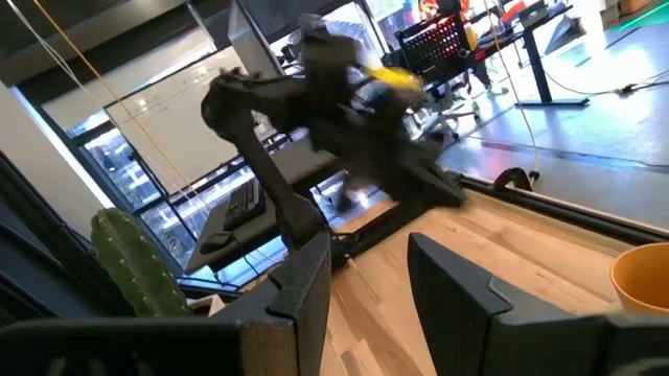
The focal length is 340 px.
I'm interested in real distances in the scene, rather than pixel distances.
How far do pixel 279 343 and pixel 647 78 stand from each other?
3.59 meters

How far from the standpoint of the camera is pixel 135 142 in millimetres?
2945

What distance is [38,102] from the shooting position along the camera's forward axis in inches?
117.88

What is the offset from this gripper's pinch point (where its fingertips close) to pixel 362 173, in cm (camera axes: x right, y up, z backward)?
(1.1, 3.4, -25.6)

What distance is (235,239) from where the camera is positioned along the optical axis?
3.365 ft

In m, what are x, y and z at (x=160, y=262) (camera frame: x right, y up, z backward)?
(-0.279, -0.114, -0.516)

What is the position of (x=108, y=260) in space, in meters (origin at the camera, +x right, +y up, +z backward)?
(-0.336, -0.104, -0.480)

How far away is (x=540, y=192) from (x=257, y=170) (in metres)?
1.99

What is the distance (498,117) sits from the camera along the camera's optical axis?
342.5 centimetres

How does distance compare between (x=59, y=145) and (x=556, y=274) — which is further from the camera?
(x=59, y=145)

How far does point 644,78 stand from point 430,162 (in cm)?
329.2

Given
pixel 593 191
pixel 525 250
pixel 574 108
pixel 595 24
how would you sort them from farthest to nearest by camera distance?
pixel 595 24, pixel 574 108, pixel 593 191, pixel 525 250

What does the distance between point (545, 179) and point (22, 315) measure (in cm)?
352.5

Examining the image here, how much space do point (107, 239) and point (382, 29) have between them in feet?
11.35

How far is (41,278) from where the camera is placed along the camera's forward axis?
7.780 ft

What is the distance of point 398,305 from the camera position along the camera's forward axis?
21.81 inches

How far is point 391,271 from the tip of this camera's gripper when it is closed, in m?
0.56

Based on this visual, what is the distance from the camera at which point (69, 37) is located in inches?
111.83

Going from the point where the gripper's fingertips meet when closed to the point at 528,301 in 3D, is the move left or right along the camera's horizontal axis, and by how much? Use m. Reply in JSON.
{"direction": "right", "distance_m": 0.025}

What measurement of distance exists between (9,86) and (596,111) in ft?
15.76

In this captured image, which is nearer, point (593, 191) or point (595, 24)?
point (593, 191)

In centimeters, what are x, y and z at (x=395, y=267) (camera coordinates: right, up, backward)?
(10.2, -15.2, -64.5)

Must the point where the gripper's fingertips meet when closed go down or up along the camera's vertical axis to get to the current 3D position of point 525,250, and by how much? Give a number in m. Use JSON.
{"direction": "down", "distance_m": 0.078}

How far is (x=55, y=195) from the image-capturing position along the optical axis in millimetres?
3015

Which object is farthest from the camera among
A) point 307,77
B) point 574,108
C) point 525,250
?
point 574,108

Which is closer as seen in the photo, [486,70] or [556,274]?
[556,274]

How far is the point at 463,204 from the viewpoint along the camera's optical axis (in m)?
0.34
